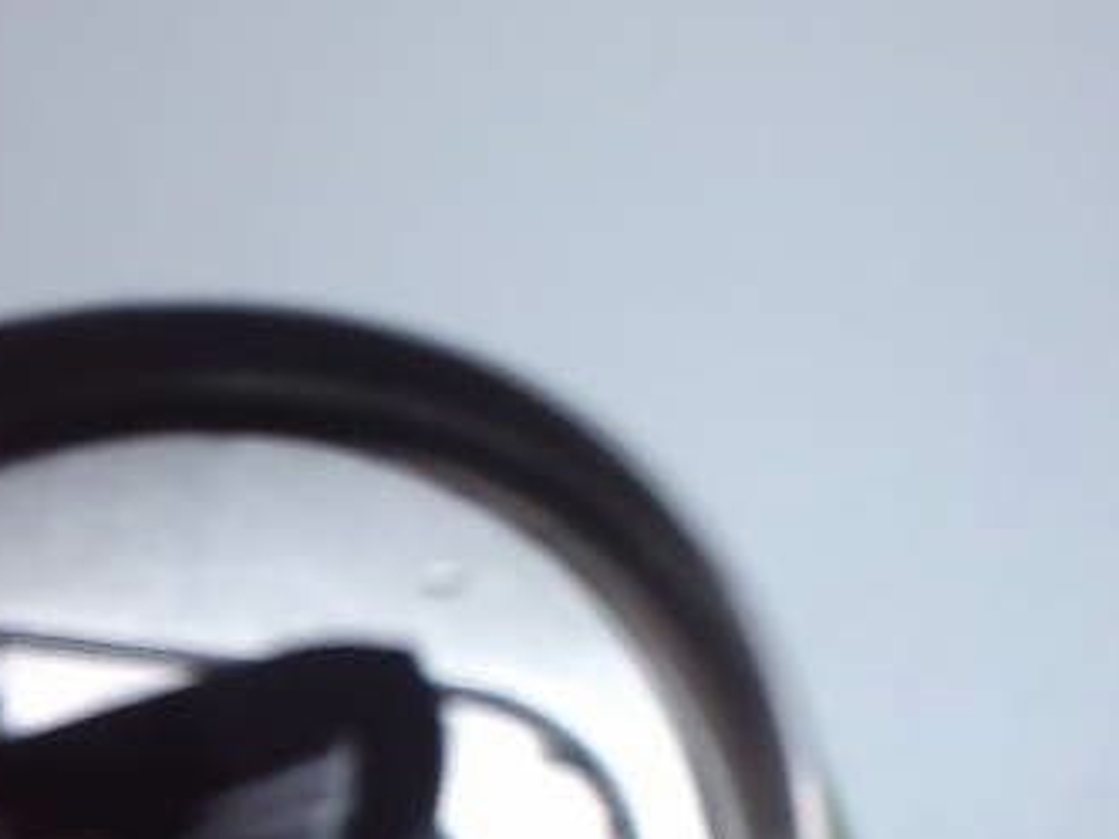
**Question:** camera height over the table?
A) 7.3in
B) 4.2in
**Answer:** A

